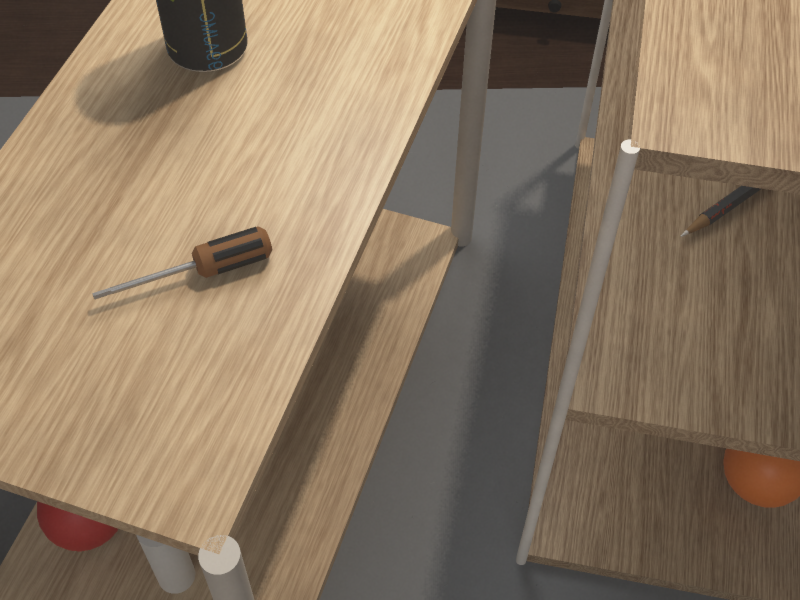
Operator: what depth is the screwdriver located at column 212, row 258 at
Reply in plain English.
Robot: 23.8 inches.
Operator: how far between the point at column 585, row 138 and the screwdriver located at column 212, row 258
Reply in plain English.
Robot: About 22.3 inches apart.
Operator: Give the depth of the point at column 277, row 368 relative to the camera. Reply in plain English.
Robot: Looks like 23.0 inches.
Operator: need distance the point at column 277, row 368 to the point at column 772, row 393
Reply in plain English.
Robot: About 11.6 inches.
